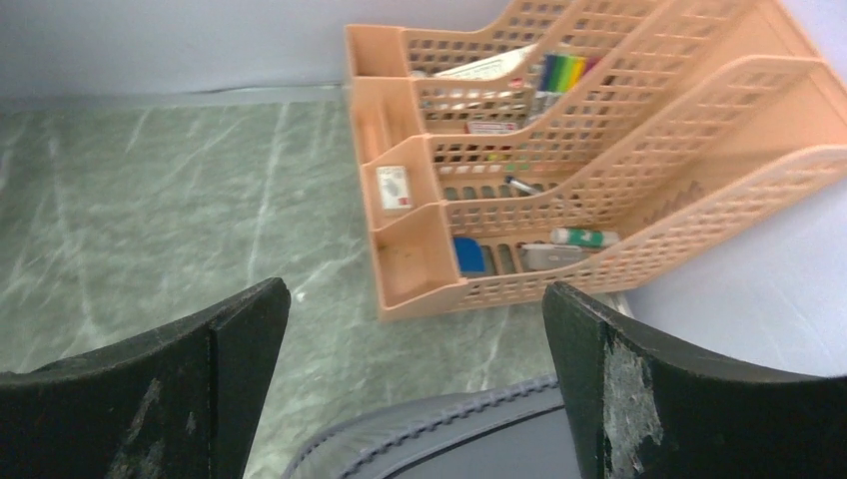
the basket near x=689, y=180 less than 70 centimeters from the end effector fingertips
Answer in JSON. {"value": true}
